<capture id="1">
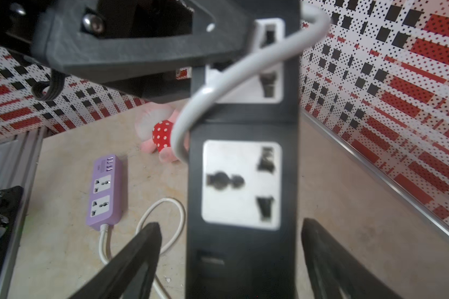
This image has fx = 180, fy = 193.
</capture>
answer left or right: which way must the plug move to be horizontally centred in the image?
Right.

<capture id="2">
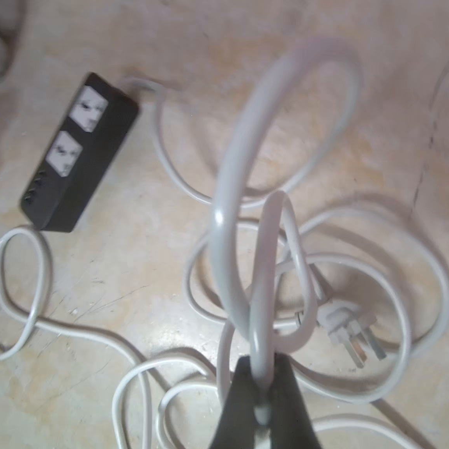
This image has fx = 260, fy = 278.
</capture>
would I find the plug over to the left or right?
Right.

